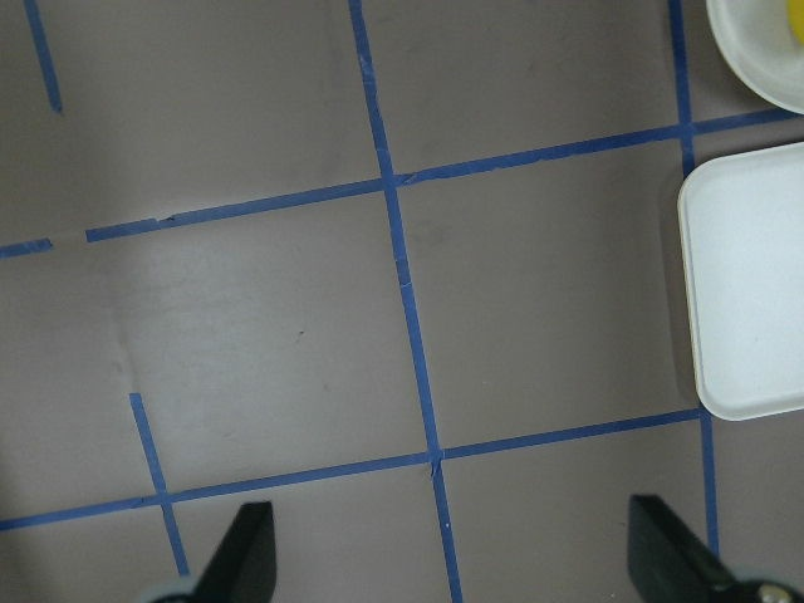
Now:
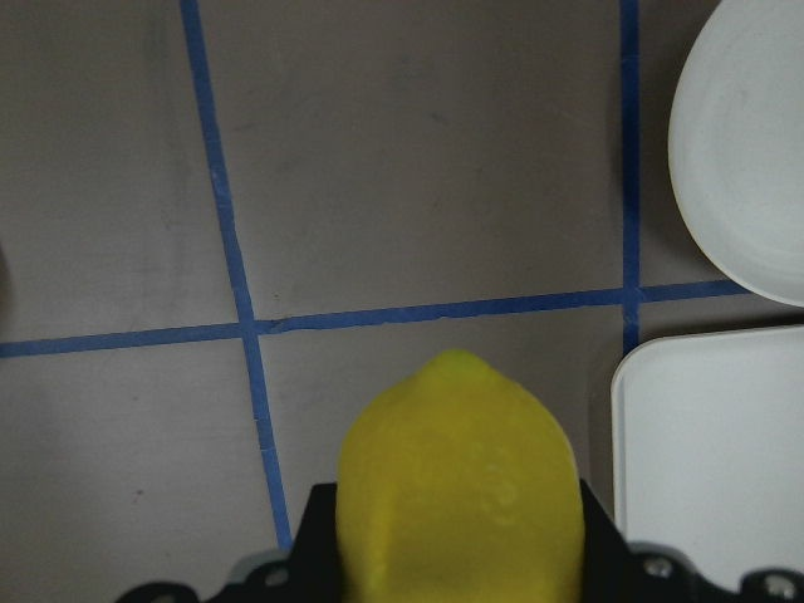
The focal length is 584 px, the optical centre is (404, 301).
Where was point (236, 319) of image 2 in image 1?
[379, 175]
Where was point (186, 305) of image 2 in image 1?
[340, 167]
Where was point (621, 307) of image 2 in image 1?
[678, 140]
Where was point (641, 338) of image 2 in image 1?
[697, 163]
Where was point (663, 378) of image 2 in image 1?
[717, 197]
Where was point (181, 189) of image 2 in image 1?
[336, 72]
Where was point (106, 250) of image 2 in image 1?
[277, 126]
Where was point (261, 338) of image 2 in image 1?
[399, 189]
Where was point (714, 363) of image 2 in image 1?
[755, 181]
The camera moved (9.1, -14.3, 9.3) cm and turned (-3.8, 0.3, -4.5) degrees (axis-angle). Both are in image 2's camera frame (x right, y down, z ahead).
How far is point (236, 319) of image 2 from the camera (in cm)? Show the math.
Match in image 1: (379, 175)
Lens distortion: small
Corrected for the turn = (379, 175) rotated by (3.8, -0.3, 4.5) degrees = (387, 132)
Shift in y = 132 - 319 = -187 px
Pixels from centre = 132 - 301 = -169 px
Depth = (focal length · move down - pixels from centre · move ahead) / shift = (584 · (-14.3) - (-169) · 9.3) / (-187) = (-8351.2 - (-1571.7)) / (-187) = -6779.5 / (-187) = 36.3 cm
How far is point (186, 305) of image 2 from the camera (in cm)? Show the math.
Match in image 1: (340, 167)
Lens distortion: small
Corrected for the turn = (340, 167) rotated by (3.8, -0.3, 4.5) degrees = (348, 121)
Shift in y = 121 - 305 = -184 px
Pixels from centre = 121 - 301 = -180 px
Depth = (focal length · move down - pixels from centre · move ahead) / shift = (584 · (-14.3) - (-180) · 9.3) / (-184) = (-8351.2 - (-1674)) / (-184) = -6677.2 / (-184) = 36.3 cm
